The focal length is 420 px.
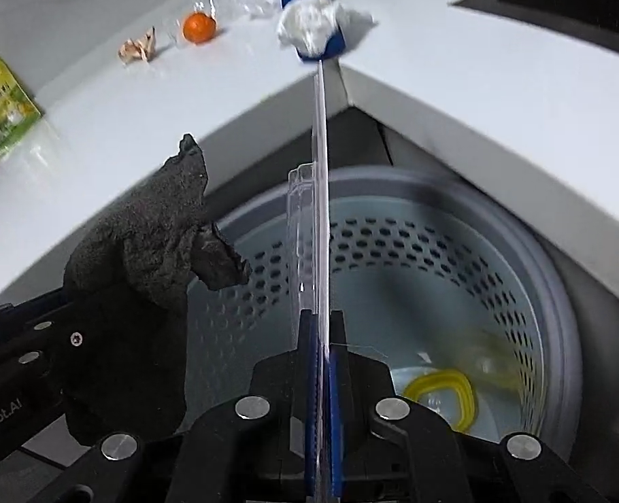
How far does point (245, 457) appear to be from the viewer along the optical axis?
0.239 ft

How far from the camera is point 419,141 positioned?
0.706 ft

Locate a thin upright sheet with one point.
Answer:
[320, 200]

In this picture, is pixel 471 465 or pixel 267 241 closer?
pixel 471 465

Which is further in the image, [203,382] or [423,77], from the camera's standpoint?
[203,382]

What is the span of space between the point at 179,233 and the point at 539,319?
0.162 m

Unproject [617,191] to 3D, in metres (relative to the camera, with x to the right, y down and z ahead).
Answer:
(0.100, -0.018, 0.109)

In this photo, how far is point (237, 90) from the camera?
27.7 centimetres

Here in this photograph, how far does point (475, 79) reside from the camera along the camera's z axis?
0.177 m

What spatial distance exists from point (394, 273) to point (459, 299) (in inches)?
2.20

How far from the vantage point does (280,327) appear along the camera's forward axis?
35.5 centimetres

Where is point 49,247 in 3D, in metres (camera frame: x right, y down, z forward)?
(-0.177, -0.001, 0.246)

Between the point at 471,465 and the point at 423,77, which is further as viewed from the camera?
the point at 423,77

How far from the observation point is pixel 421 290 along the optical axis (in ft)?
1.059

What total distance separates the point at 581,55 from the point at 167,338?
23.8 cm

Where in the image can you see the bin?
[553,283]

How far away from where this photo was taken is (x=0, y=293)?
243mm

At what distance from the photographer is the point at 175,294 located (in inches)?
6.68

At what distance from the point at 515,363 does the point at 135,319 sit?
226mm
